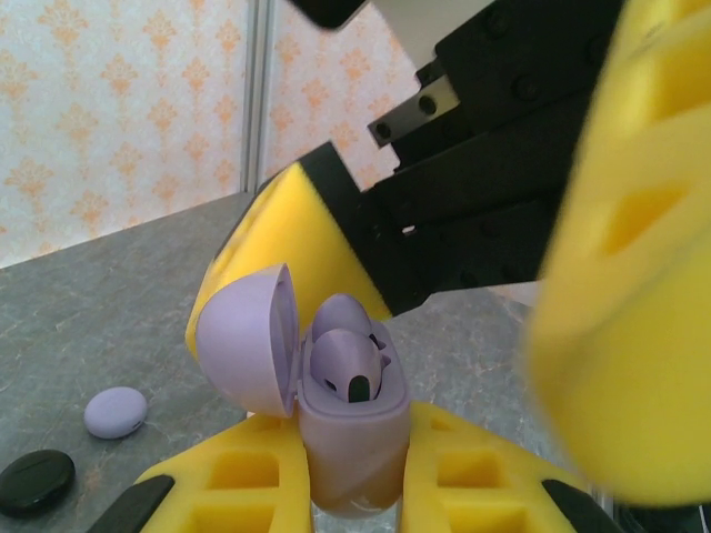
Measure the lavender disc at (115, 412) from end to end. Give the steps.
True size ≈ 4.7 cm
Endpoints: (115, 386), (115, 438)
Size in the image = 438 - 386 = 52 px
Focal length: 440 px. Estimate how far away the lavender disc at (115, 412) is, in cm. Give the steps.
Distance = focal length * true size / size in the image = 440 * 4.7 / 52 = 39.8 cm
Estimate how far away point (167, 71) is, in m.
0.686
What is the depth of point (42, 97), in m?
0.548
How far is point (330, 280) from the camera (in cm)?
12.9
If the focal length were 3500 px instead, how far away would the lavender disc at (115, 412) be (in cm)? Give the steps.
Distance = focal length * true size / size in the image = 3500 * 4.7 / 52 = 316.3 cm
